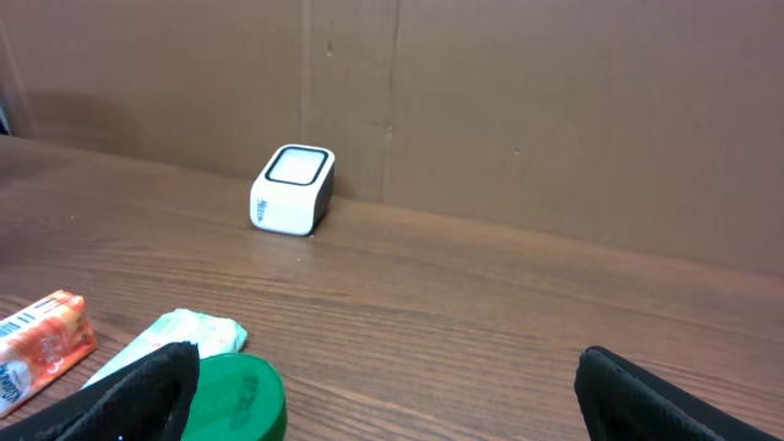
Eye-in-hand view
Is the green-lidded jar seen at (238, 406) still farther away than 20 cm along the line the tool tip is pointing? No.
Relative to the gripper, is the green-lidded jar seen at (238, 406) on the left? Yes.
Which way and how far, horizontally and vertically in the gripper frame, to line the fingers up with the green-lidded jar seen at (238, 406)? 7.5 cm to the left; 9.6 cm down.
